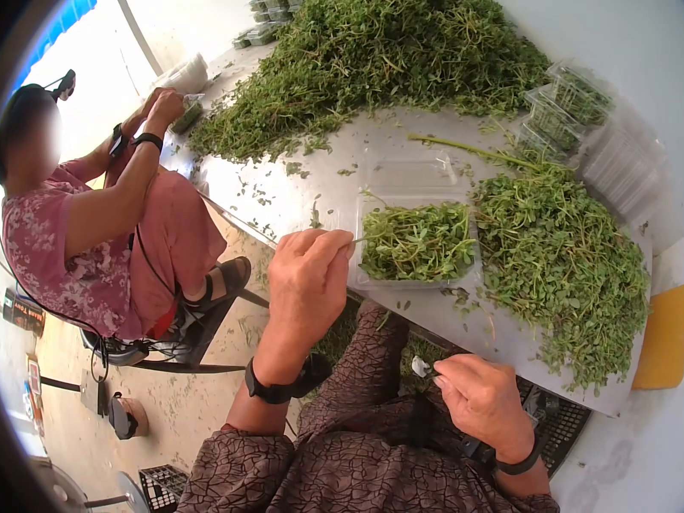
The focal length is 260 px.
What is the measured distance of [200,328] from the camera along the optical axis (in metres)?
0.678

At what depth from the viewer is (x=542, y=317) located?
23.8 centimetres

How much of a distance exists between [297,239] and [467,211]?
181mm

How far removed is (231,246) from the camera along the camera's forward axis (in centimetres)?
121.8

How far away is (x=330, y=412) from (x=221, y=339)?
0.862 m

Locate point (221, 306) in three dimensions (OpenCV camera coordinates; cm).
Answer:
(-35.9, 14.4, 70.6)

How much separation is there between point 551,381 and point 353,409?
0.312m

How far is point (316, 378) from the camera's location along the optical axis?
284 millimetres

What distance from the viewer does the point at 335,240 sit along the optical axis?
0.233 m

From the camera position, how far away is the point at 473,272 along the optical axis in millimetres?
278

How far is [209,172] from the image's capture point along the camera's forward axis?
1.397 ft

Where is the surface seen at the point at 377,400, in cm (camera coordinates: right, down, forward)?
(5.6, 25.4, 41.1)

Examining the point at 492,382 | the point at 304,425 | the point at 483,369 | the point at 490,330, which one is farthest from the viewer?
the point at 304,425

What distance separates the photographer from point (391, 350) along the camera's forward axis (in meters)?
0.427

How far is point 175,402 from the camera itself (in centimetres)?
96.8

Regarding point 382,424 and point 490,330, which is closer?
point 490,330

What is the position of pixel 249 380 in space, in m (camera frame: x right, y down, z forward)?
(-0.102, 0.130, 0.245)

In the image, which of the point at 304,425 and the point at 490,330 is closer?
the point at 490,330

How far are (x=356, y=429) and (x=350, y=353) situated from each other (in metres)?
0.140

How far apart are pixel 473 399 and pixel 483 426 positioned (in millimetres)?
34

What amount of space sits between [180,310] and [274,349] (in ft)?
1.906

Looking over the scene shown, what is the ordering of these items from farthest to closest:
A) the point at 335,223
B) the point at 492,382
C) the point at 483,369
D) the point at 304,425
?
1. the point at 304,425
2. the point at 335,223
3. the point at 483,369
4. the point at 492,382
